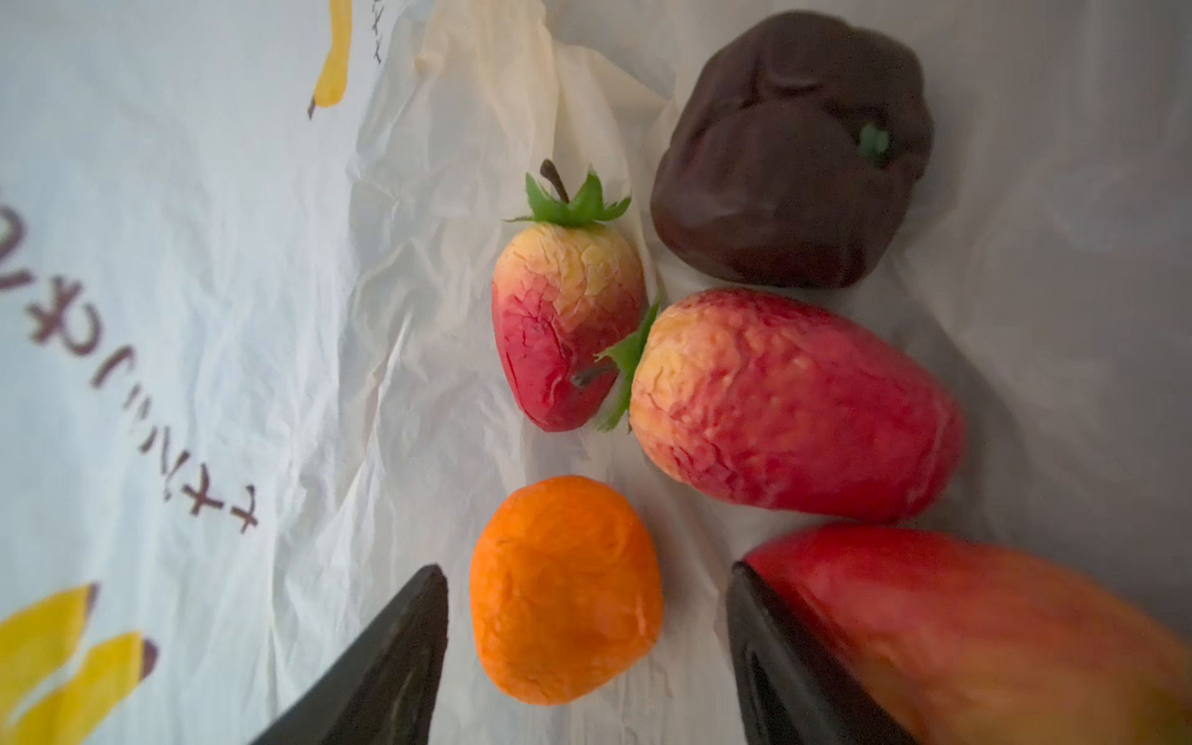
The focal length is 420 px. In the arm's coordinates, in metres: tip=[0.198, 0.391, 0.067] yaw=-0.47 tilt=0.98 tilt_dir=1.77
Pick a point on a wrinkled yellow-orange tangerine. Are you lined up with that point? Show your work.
Wrinkled yellow-orange tangerine: at (565, 560)
Spot straight below the gripper: (639, 584)
Gap right in the picture ≈ -0.014 m
Gap up in the picture ≈ 0.005 m
Picture right, in the arm's axes = (cos(yaw), sin(yaw)) = (cos(-0.47), sin(-0.47)) = (0.892, -0.453)
Picture up, in the arm's axes = (-sin(yaw), cos(yaw)) = (0.453, 0.892)
Move = gap right * picture right + gap up * picture up = -0.014 * (0.892, -0.453) + 0.005 * (0.453, 0.892) = (-0.010, 0.011) m
Target = tip + move = (0.198, 0.391) + (-0.010, 0.011) = (0.188, 0.402) m
Length of the move = sqrt((-0.010)^2 + 0.011^2) = 0.015 m
Lined up (within 0.02 m)? 0.015 < 0.02, so yes
